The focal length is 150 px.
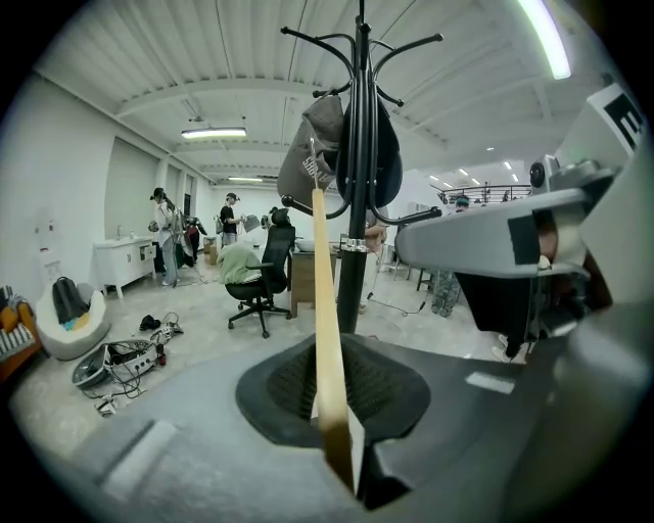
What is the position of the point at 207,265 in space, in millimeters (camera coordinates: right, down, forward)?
(-3060, 140, 3401)

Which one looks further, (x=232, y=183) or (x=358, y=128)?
(x=232, y=183)

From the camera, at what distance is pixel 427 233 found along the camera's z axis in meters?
0.075

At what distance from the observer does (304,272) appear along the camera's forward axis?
1.590 meters

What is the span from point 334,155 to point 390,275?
149.16 inches

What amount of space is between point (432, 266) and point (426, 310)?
253.9 centimetres

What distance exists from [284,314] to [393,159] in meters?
1.841

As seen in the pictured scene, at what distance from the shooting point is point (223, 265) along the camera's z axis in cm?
139.0

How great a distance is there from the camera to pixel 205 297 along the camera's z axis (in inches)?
74.17

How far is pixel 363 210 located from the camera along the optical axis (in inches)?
11.18

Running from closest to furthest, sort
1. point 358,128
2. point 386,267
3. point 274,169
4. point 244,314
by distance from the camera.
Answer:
point 358,128, point 244,314, point 386,267, point 274,169

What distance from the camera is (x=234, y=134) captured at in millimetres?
2023

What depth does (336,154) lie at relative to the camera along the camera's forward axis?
0.940 feet

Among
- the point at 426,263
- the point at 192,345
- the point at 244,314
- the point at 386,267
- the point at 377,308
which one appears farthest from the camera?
the point at 386,267

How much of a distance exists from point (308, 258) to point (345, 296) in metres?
1.274

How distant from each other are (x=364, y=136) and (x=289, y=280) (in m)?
1.580

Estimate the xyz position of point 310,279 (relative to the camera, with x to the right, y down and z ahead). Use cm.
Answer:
(-17.9, 21.0, 162.4)

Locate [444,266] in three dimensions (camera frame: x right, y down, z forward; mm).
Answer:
(61, 3, 69)

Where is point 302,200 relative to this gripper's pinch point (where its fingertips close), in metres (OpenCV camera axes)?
(-0.064, -0.191, 0.233)

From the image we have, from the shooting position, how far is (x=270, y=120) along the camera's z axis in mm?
2171

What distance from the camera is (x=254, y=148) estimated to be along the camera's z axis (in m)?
3.032

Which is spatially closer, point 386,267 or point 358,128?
point 358,128

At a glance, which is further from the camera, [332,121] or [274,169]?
[274,169]

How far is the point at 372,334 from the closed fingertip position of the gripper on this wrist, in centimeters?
165.4

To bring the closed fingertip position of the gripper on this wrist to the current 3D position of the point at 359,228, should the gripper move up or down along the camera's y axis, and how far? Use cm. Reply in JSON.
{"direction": "up", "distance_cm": 11.4}

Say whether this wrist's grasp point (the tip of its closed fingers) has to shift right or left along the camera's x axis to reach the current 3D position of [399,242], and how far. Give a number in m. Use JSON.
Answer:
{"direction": "right", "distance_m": 0.039}

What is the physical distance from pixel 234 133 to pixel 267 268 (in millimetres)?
2622
